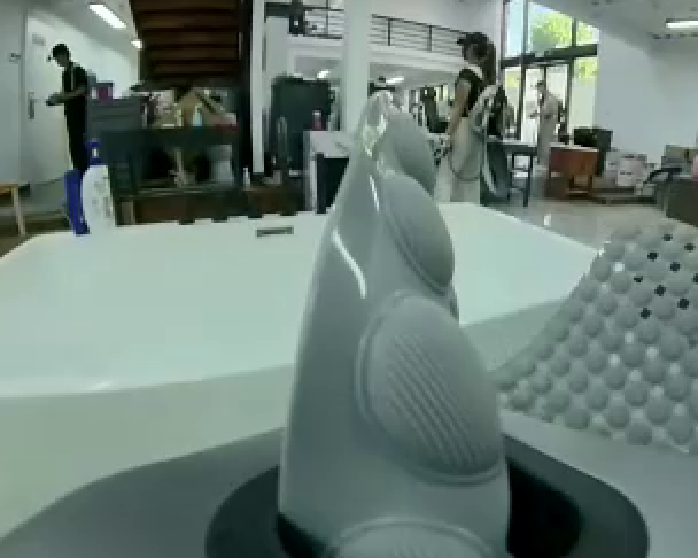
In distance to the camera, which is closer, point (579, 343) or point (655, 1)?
point (579, 343)

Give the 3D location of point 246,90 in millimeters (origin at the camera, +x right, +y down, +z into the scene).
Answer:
(-1082, -1834, 3169)

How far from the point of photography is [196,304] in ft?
1.800

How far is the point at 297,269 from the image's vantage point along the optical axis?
0.686m

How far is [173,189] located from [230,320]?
266.6 cm

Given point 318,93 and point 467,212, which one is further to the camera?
point 318,93

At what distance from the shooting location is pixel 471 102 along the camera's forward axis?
7.052ft

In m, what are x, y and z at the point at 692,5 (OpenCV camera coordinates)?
(3.815, -3.102, 1.975)

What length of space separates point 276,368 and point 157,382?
0.443ft

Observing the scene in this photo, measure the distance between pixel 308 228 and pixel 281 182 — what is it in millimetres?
2376

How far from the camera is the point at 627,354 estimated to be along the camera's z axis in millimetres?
255

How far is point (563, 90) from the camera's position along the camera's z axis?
4.235 meters

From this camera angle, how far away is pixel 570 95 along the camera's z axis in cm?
429.9

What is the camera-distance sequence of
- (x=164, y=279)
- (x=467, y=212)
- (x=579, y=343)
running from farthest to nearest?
(x=467, y=212) > (x=164, y=279) > (x=579, y=343)

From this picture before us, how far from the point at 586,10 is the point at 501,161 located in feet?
10.419

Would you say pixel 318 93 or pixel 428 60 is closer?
pixel 318 93

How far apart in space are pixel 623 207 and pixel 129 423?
17.803 feet

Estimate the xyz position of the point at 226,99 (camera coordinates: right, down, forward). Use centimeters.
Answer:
(-137.0, -185.2, 339.1)

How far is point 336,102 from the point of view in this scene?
10.162 feet

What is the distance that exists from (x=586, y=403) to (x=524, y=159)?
4460 mm

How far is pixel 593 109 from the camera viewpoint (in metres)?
4.213

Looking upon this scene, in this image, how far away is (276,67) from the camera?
11.077ft

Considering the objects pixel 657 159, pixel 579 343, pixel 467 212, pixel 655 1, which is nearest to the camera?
pixel 579 343
